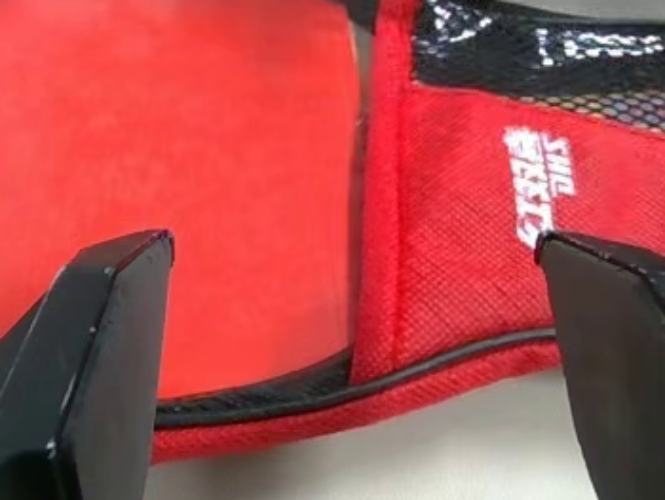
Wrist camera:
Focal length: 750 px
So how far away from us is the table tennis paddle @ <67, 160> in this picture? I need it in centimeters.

I'd estimate 17.0cm.

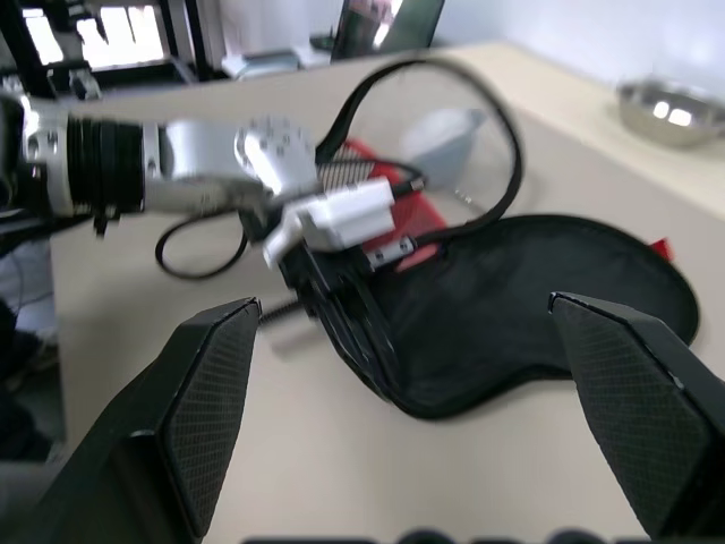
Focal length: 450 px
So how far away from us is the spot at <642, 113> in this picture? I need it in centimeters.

I'd estimate 62.0cm.

